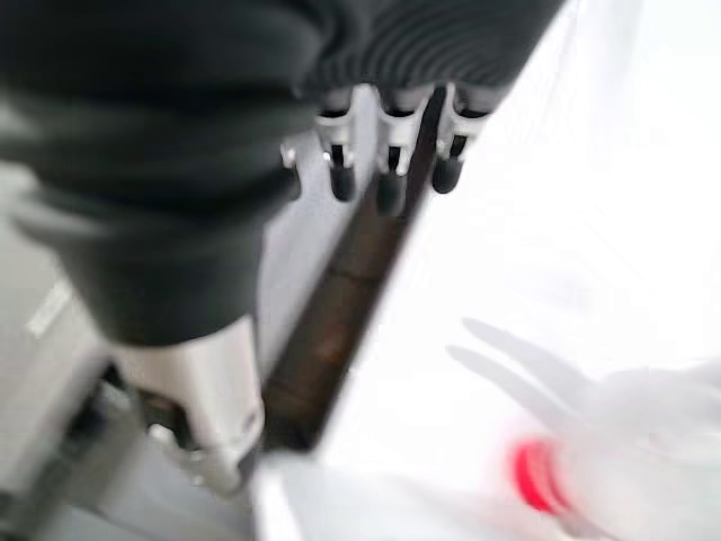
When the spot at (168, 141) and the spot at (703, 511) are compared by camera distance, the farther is the spot at (703, 511).
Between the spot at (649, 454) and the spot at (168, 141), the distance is 25 centimeters.
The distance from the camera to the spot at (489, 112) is 12 centimeters.
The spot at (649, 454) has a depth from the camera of 19 centimeters.
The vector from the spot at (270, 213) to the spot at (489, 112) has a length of 10 centimeters.
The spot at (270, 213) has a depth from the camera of 6 centimeters.
